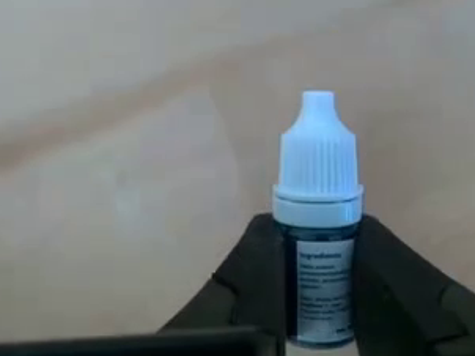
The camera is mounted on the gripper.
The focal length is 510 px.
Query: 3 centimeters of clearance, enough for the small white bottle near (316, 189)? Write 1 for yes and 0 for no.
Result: 1
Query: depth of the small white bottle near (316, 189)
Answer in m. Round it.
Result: Close to 0.09 meters.
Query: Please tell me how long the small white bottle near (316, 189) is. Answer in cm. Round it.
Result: It measures roughly 5 centimeters.
